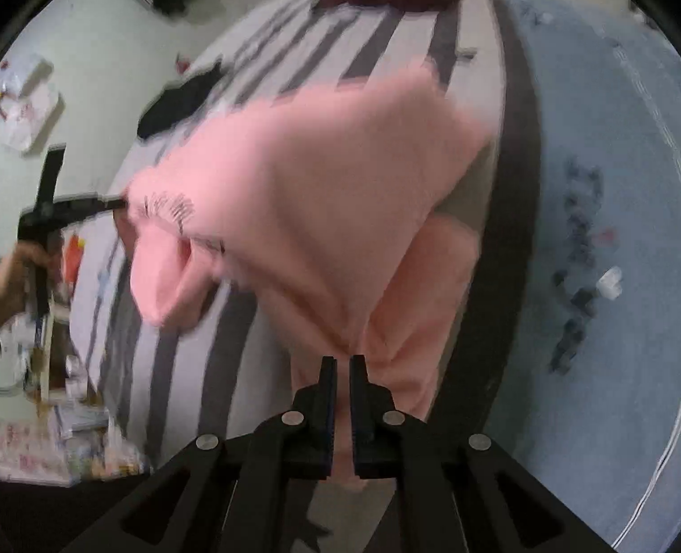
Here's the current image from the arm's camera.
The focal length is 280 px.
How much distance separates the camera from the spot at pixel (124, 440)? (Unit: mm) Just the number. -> 282
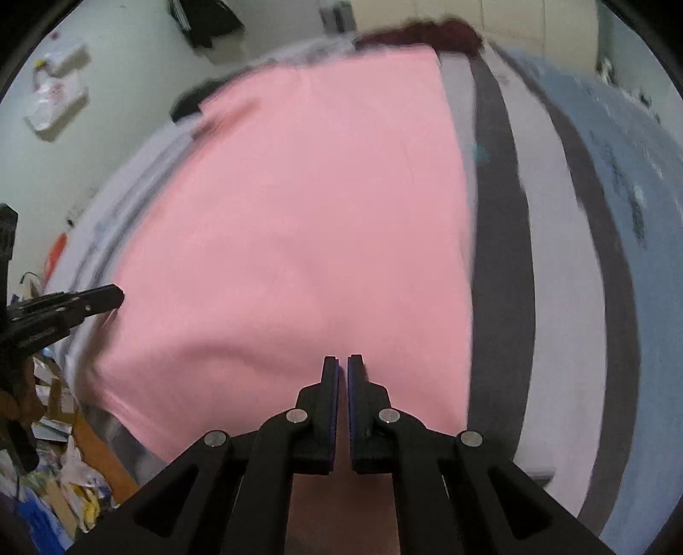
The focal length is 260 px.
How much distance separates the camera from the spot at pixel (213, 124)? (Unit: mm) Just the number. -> 315
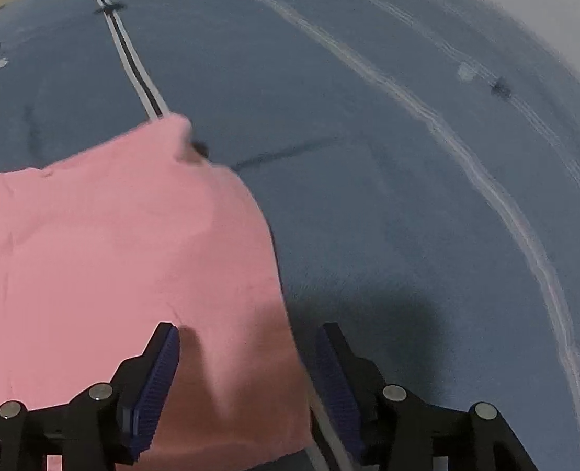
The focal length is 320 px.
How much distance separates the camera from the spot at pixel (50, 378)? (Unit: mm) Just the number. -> 108
